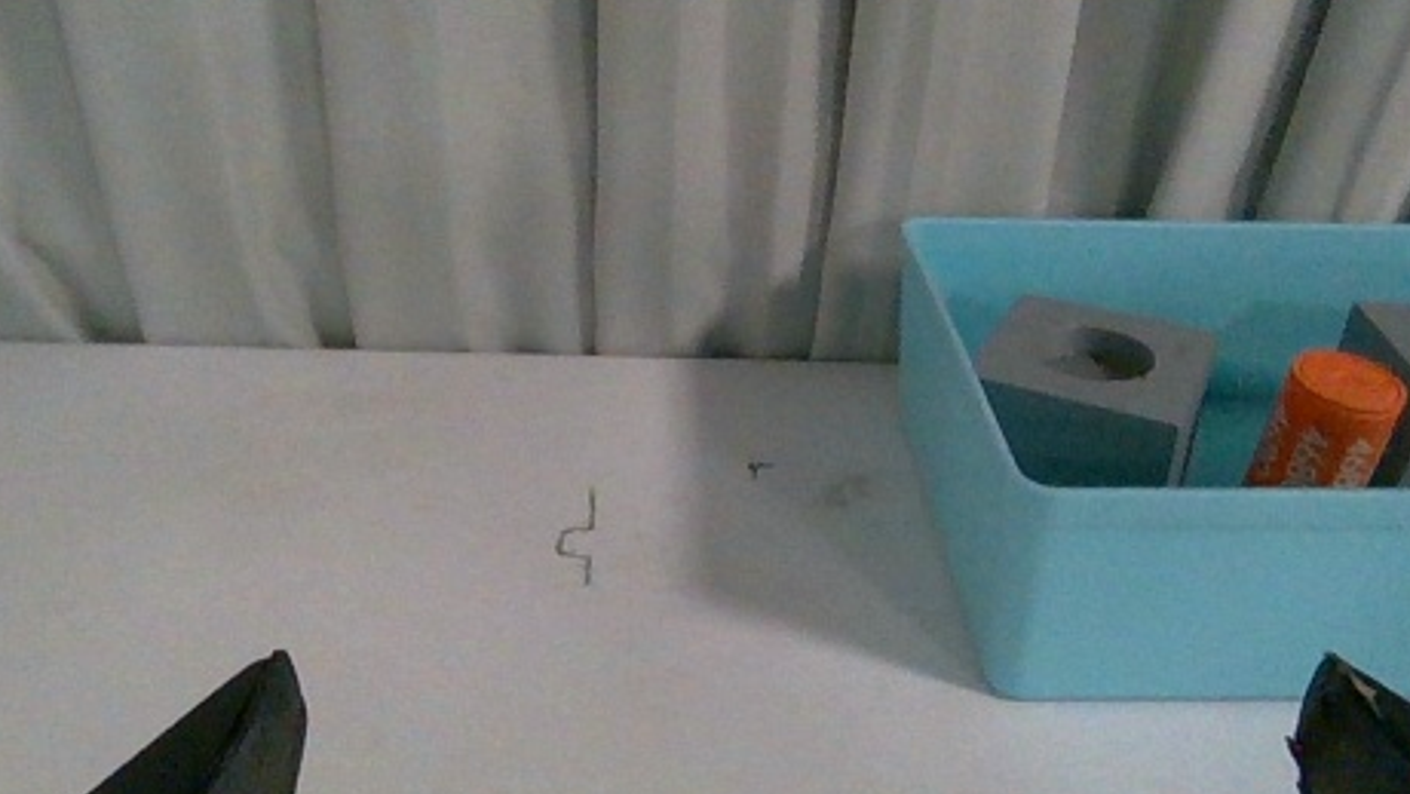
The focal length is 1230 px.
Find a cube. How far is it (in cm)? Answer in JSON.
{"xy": [1089, 387], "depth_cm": 49.4}
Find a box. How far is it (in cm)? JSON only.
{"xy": [1071, 617], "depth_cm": 43.2}
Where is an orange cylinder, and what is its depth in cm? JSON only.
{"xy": [1334, 412], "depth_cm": 47.2}
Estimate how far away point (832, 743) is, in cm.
44.3
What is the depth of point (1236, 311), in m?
0.62
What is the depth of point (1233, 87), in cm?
59.0
